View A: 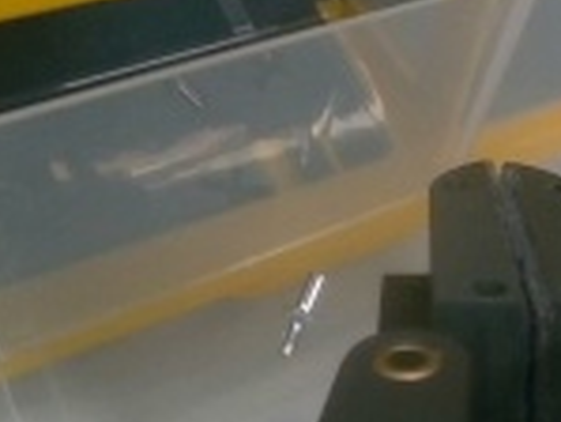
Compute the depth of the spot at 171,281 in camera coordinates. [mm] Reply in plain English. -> Roughly 192 mm from the viewpoint.
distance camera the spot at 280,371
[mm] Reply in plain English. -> Roughly 210 mm.
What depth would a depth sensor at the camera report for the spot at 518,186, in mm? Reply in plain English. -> Roughly 102 mm from the viewpoint.
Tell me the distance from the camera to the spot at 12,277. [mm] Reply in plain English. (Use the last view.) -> Looks like 161 mm.
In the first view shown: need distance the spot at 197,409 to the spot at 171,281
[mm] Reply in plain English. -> Best guess: 35 mm.
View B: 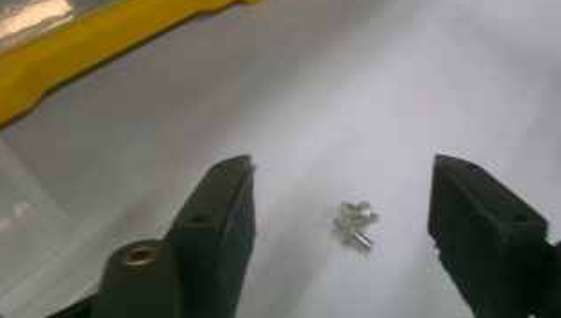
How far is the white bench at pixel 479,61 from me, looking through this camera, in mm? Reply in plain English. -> Looks like 206 mm.
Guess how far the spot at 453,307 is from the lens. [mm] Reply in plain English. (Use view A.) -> Close to 78 mm.
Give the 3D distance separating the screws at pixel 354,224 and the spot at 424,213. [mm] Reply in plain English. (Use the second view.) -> roughly 32 mm
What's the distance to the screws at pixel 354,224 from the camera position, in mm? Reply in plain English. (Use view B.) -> Approximately 143 mm.
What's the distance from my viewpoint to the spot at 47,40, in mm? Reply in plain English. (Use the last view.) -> 150 mm, roughly.
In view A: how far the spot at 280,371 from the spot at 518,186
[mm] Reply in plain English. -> Approximately 120 mm.
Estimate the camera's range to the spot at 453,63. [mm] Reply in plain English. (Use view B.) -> Its depth is about 203 mm.
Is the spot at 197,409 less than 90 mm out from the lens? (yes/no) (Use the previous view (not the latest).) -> No.
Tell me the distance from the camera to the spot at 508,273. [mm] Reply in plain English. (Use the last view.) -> Roughly 67 mm from the viewpoint.
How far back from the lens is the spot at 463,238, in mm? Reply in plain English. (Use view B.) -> Depth: 78 mm.
